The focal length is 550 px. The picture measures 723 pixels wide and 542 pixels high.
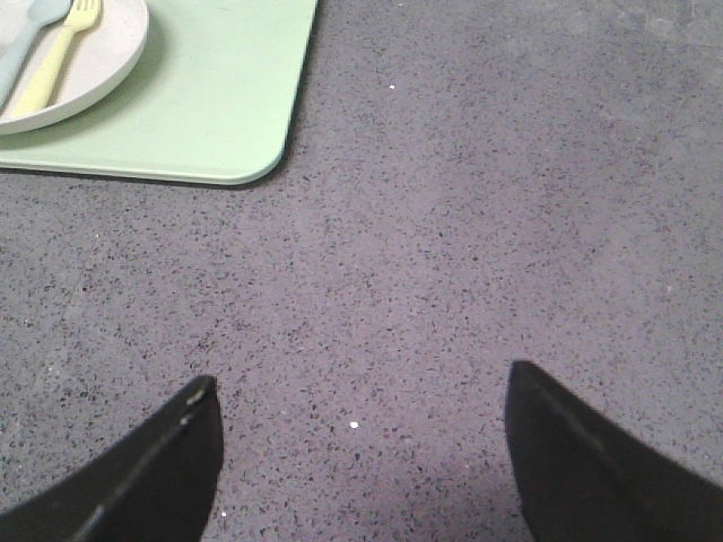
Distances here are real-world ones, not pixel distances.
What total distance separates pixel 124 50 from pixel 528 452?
45.6cm

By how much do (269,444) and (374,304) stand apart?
0.10 meters

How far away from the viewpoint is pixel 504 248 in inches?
13.64

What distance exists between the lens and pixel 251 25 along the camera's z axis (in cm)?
47.1

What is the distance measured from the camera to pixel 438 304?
32.4 cm

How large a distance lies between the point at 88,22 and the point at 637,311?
0.47 m

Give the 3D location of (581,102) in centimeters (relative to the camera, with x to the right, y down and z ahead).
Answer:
(16.8, -11.7, 42.3)

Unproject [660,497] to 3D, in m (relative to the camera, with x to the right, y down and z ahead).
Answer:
(0.036, 0.029, 0.067)

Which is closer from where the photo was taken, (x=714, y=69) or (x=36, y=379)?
(x=36, y=379)

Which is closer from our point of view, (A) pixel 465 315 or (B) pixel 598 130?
(A) pixel 465 315

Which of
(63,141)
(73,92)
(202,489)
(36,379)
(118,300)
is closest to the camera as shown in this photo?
(202,489)

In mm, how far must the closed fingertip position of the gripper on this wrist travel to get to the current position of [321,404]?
181

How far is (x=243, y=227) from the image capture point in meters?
0.35

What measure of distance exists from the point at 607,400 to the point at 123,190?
0.32 meters

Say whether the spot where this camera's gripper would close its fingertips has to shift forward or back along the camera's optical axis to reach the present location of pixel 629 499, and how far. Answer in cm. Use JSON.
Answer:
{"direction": "back", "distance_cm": 4.9}

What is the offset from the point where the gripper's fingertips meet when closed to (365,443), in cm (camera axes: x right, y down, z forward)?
(0.1, 6.1, 16.3)

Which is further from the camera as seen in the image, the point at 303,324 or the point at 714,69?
the point at 714,69

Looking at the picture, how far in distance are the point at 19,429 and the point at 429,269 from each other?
0.770 feet

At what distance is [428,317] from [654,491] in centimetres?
25.0

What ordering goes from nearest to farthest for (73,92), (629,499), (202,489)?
(629,499) < (202,489) < (73,92)

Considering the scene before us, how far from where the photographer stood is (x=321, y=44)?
0.46 meters

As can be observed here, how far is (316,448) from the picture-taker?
27.8 cm

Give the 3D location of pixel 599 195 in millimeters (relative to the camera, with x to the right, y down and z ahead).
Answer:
(160, -41, 371)

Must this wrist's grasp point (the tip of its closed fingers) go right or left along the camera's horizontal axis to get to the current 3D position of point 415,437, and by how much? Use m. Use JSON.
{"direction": "right", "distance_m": 0.026}

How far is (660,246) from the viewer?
348 mm

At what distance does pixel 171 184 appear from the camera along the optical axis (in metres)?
0.37

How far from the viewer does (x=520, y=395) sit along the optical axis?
105 mm
